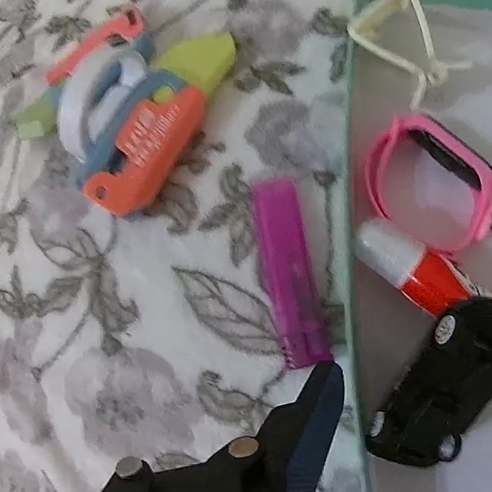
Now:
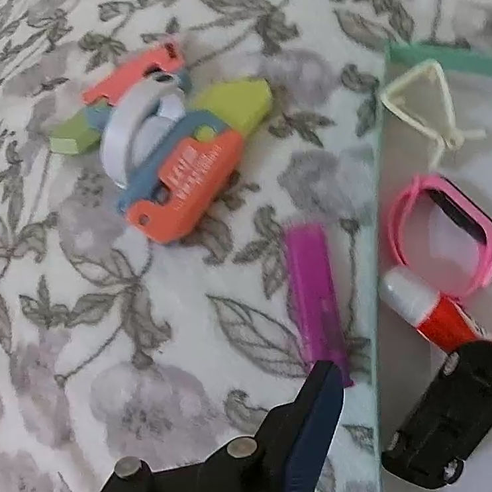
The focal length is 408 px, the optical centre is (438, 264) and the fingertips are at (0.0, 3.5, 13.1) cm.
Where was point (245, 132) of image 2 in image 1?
[207, 88]
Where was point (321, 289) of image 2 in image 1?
[293, 252]
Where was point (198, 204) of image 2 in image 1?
[157, 170]
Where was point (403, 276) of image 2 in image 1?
[382, 229]
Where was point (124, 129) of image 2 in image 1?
[78, 98]
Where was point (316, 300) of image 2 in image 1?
[288, 265]
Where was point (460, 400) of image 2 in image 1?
[456, 371]
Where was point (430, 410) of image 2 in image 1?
[421, 385]
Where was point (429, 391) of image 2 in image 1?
[419, 362]
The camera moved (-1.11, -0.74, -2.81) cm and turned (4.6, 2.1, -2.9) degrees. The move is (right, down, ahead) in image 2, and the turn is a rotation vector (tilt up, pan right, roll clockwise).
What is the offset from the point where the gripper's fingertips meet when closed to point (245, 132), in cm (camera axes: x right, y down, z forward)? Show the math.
Same point in image 1: (207, 88)
Lens distortion: too large to triangulate
Estimated depth ≈ 19.3 cm
Right of the camera ≈ -10.4 cm
Down from the camera ≈ -7.1 cm
Offset = (right, down, depth) - fingertips = (-10.4, -7.1, 19.3) - (0.0, 3.5, 13.1) = (-10.4, -10.6, 6.2) cm
Would the fingertips close on that exact spot? no
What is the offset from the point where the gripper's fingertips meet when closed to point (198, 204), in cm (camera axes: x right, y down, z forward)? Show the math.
Same point in image 1: (157, 170)
Lens distortion: too large to triangulate
Estimated depth ≈ 17.4 cm
Right of the camera ≈ -11.8 cm
Down from the camera ≈ -2.9 cm
Offset = (right, down, depth) - fingertips = (-11.8, -2.9, 17.4) - (0.0, 3.5, 13.1) = (-11.8, -6.4, 4.3) cm
Would the fingertips close on that exact spot? no
